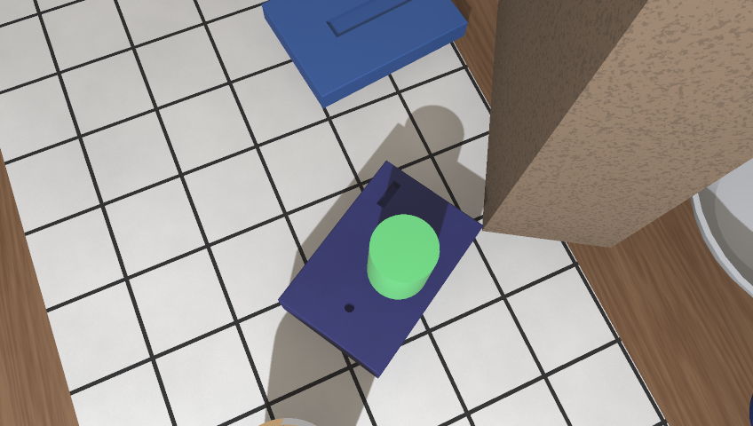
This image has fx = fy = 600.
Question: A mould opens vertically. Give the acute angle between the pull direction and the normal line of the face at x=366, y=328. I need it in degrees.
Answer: 0

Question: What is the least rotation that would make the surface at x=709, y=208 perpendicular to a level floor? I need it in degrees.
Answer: 53

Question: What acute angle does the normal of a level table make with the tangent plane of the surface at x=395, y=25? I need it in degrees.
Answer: 90

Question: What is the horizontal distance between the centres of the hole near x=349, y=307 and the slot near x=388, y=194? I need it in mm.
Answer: 58

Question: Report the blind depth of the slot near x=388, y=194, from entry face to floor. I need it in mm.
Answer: 6

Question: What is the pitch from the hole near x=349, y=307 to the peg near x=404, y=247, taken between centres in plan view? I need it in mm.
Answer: 29

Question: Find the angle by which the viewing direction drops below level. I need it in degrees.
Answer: 71

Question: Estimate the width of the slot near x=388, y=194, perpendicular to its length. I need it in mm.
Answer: 4

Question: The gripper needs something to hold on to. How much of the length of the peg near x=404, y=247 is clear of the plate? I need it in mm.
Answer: 37

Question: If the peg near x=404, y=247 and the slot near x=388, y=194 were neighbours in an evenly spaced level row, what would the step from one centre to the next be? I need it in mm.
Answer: 37

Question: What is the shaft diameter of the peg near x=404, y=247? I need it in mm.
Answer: 29

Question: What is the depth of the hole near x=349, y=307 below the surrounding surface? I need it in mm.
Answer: 6

